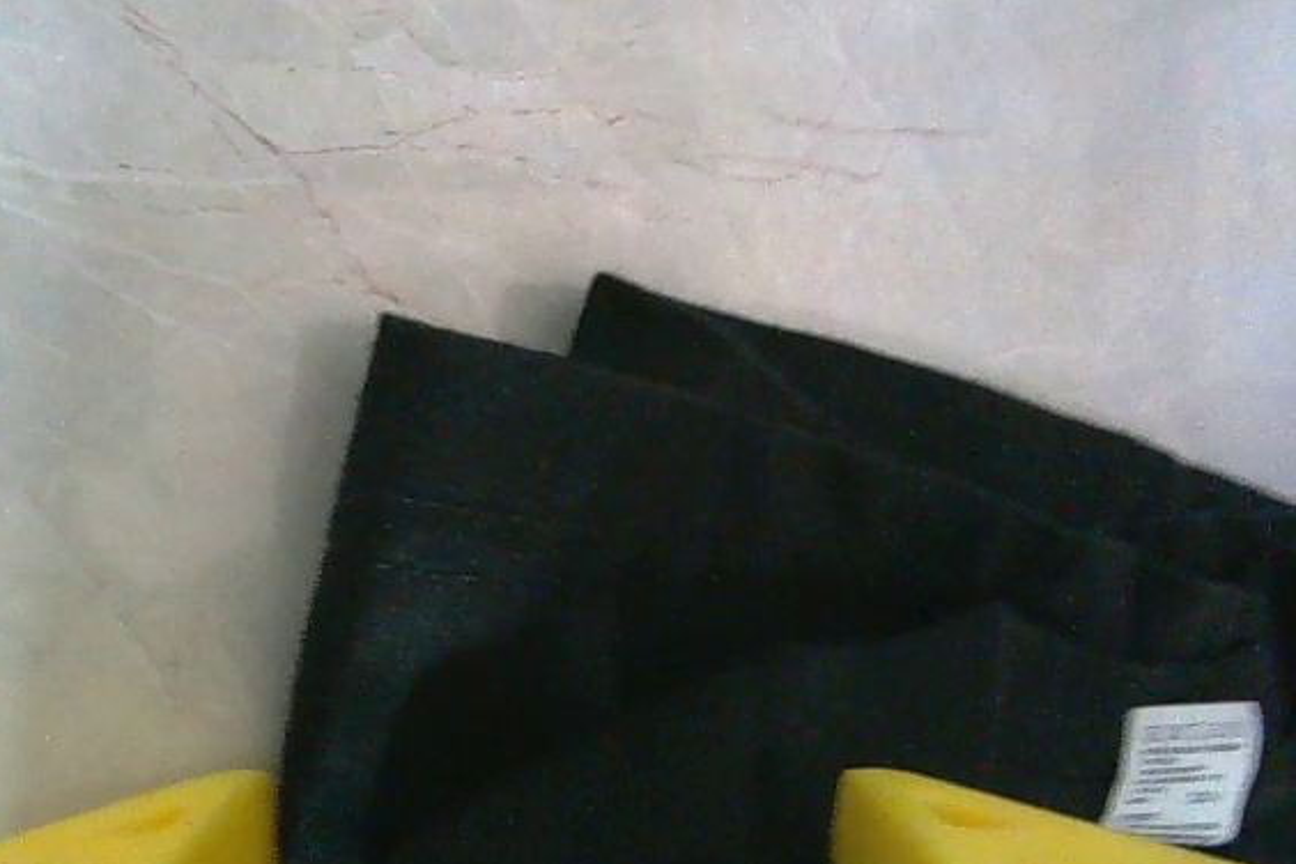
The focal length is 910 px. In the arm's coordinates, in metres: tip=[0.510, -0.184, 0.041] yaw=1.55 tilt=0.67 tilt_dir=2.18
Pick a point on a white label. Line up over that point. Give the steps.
White label: at (1182, 770)
Where the gripper would land: (493, 777)
Gap right in the image ≈ 0.163 m
Gap up in the image ≈ -0.035 m
Image right, in the arm's axes = (cos(yaw), sin(yaw)) = (cos(1.55), sin(1.55)) = (0.021, 1.000)
Image up, in the arm's axes = (-sin(yaw), cos(yaw)) = (-1.000, 0.021)
Move = gap right · image right + gap up · image up = 0.163 · (0.021, 1.000) + (-0.035) · (-1.000, 0.021) = (0.038, 0.162) m
Target = tip + move = (0.510, -0.184) + (0.038, 0.162) = (0.548, -0.022) m
Distance to move = √(0.038² + 0.162²) = 0.166 m
Lined up to begin with (within 0.02 m)? 0.166 ≥ 0.02, so no
